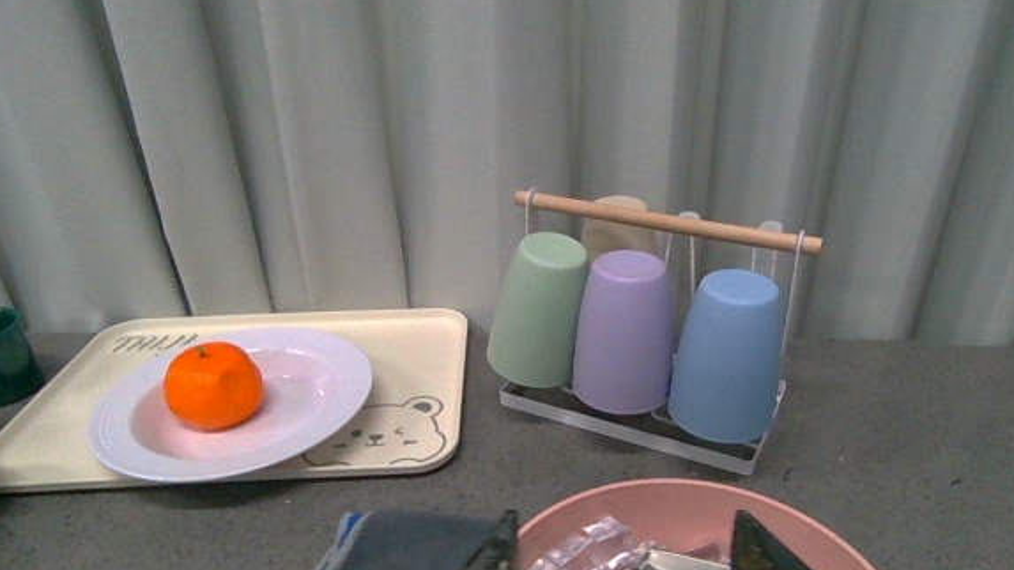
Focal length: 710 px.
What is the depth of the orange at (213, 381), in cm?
60.4
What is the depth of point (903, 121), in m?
0.655
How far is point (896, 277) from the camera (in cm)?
72.6
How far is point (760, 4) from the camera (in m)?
0.615
